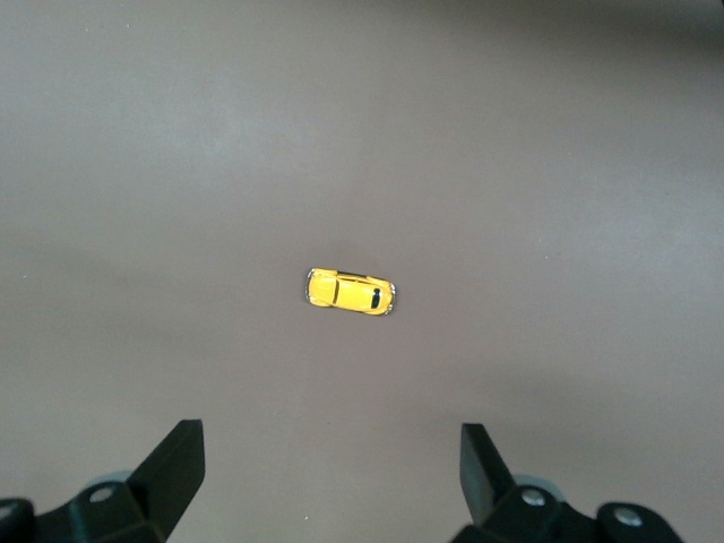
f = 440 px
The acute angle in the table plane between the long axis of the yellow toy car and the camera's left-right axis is 8°.
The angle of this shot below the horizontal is 83°.
